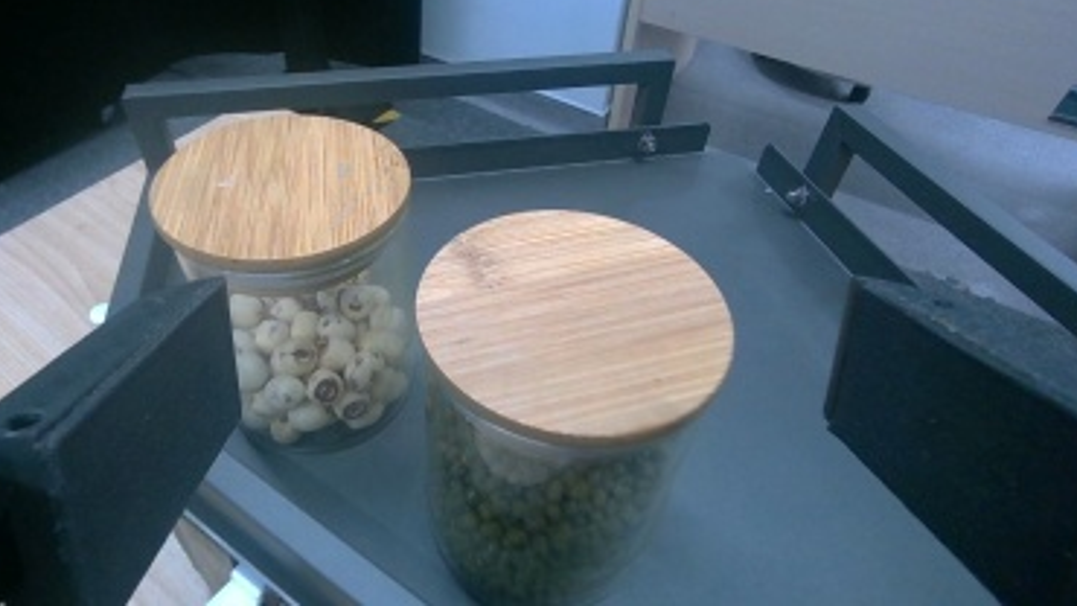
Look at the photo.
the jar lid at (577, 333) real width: 0.059 metres
